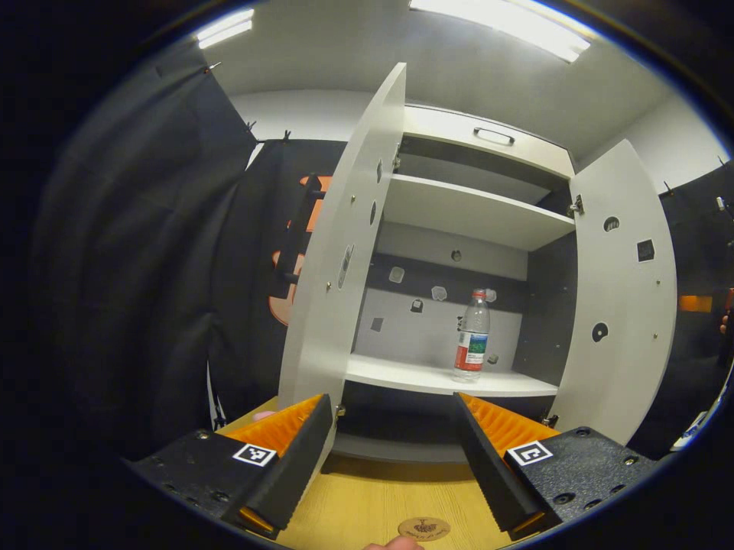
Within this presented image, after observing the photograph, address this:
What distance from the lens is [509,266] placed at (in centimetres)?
73.8

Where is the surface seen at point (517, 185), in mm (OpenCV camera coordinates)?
(433, -305, 574)

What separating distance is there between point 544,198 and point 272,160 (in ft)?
3.804

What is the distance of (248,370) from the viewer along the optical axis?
37.17 inches

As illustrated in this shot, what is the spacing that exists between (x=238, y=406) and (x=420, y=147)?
52.03 inches

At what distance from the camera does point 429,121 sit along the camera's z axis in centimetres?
49.4

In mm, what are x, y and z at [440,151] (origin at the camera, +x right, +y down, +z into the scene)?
(180, -366, 539)

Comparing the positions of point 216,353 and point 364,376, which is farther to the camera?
point 216,353

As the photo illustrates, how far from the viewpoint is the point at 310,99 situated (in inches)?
53.51

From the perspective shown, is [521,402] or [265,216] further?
[265,216]

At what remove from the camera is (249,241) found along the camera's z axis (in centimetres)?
95.5

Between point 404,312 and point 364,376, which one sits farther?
point 404,312

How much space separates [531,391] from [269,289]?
0.971m

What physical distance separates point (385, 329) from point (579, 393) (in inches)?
24.08

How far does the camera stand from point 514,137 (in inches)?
17.89

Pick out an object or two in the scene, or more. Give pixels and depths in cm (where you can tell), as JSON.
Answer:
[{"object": "wooden table", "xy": [379, 496]}, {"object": "clear plastic bottle", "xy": [472, 337]}, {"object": "round emblem", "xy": [423, 527]}, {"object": "handle", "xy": [494, 136], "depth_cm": 46.2}]

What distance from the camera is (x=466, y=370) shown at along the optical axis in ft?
1.608

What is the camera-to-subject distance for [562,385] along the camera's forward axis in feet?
1.118
